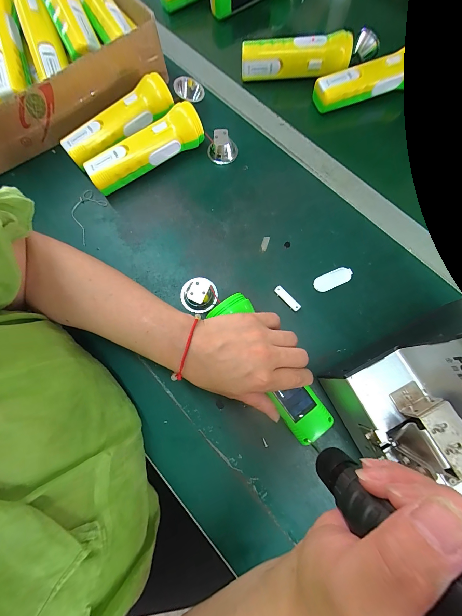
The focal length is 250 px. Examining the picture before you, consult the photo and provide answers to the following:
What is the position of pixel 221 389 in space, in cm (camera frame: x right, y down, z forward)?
(-0.9, 7.2, 22.2)

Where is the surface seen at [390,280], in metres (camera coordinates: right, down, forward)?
(0.206, -0.036, 0.322)

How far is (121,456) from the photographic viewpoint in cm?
22.4

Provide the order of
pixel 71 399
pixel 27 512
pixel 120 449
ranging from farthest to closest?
pixel 120 449
pixel 71 399
pixel 27 512

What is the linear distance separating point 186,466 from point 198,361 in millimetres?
133

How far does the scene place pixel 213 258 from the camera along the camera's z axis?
33.0 cm

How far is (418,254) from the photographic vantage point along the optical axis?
32.8cm

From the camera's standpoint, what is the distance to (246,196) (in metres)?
0.355

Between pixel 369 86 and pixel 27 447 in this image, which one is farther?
pixel 369 86

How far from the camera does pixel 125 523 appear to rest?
204mm

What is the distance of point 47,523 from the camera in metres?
0.160

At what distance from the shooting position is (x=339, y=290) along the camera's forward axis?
12.48 inches

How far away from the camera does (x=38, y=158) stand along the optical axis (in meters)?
0.381

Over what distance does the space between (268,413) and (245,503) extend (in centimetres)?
10.0

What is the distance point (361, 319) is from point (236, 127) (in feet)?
1.091

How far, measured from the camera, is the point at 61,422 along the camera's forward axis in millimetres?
188

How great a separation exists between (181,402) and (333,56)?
0.559m

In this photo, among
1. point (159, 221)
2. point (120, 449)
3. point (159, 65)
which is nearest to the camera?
point (120, 449)

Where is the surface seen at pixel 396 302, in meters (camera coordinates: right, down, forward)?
(0.207, -0.007, 0.313)

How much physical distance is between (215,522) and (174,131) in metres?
0.469

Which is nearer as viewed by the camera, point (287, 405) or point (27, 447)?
point (27, 447)

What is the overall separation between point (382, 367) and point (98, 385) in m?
0.256

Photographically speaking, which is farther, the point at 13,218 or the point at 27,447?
the point at 13,218
